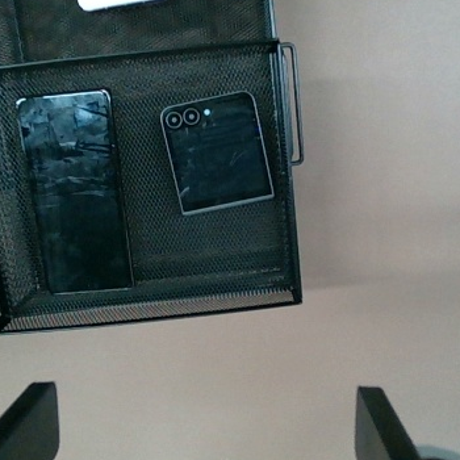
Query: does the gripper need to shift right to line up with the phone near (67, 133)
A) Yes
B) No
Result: B
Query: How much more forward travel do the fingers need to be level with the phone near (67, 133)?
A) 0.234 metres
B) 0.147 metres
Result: A
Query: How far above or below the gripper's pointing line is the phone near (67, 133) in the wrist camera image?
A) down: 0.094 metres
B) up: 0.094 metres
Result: B
